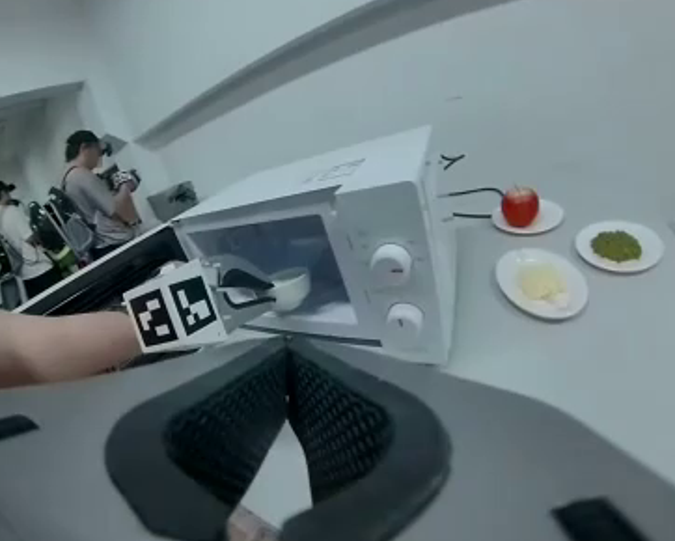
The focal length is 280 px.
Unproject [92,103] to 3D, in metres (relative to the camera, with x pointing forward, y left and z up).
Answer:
(1.527, 2.023, 1.293)

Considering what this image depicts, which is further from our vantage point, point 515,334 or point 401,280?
point 515,334

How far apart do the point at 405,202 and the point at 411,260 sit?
6.0 centimetres

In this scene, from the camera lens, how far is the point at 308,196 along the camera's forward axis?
319 mm

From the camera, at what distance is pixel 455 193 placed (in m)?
0.80

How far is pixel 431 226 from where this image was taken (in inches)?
10.66

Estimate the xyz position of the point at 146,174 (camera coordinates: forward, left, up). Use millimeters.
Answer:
(2009, 1660, 779)

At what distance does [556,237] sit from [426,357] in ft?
1.19

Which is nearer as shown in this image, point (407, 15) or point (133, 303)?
point (133, 303)

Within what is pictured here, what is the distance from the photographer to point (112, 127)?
1685 millimetres

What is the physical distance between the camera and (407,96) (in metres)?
1.14

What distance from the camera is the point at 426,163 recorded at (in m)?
0.30

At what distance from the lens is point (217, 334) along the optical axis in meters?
0.28

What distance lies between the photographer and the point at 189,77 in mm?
1336

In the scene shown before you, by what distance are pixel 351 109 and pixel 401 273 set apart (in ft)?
4.18

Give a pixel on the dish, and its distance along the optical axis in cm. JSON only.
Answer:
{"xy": [284, 288], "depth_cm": 43.3}

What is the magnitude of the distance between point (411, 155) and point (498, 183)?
1178 mm

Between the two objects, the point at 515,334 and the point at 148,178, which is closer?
the point at 515,334
